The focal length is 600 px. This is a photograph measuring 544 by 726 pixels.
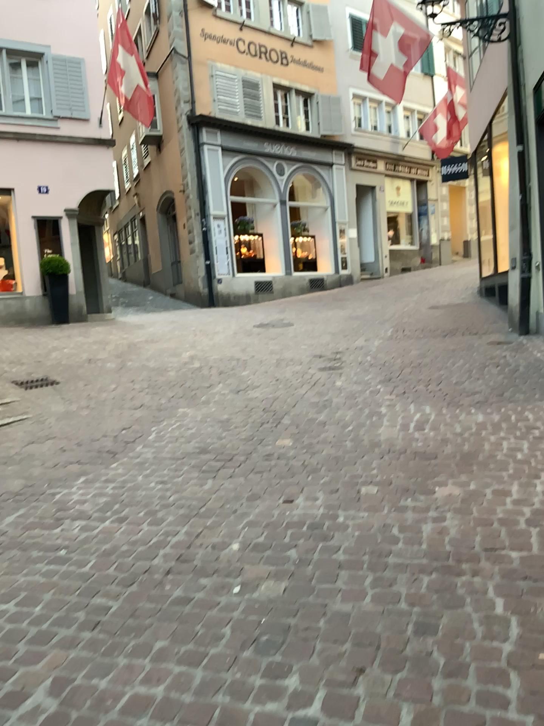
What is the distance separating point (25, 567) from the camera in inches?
109

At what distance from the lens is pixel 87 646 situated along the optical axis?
2.14 metres

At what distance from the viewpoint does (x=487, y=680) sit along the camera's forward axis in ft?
5.83

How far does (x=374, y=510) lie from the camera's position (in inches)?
118

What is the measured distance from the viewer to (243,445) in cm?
427

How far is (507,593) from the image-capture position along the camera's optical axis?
7.19 feet

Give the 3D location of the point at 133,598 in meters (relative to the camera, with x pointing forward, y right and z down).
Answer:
(2.42, -0.55, 0.98)

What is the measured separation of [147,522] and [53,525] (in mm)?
511

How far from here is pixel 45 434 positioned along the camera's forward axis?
4.86 m

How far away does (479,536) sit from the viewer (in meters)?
2.62

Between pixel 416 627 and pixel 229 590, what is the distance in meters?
0.75

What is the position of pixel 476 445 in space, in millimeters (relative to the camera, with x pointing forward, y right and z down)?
(3820, 1297, 570)

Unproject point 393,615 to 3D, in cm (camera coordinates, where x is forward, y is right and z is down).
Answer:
(212, 43, 91)

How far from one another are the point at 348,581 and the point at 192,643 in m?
0.65

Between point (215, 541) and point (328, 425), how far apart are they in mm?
1904

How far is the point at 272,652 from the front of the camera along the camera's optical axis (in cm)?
200

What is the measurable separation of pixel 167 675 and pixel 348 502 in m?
1.41
